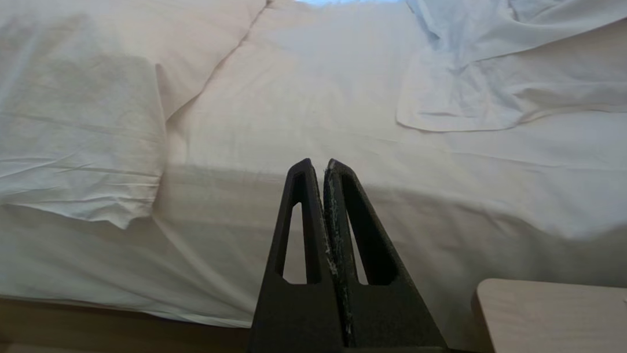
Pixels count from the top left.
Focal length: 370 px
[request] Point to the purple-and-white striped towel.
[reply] This image doesn't seem to have a purple-and-white striped towel in it.
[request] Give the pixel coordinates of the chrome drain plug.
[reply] The camera can't see the chrome drain plug from here.
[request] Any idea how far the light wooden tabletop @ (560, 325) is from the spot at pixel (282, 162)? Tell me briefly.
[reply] The light wooden tabletop @ (560, 325) and the spot at pixel (282, 162) are 272 mm apart.
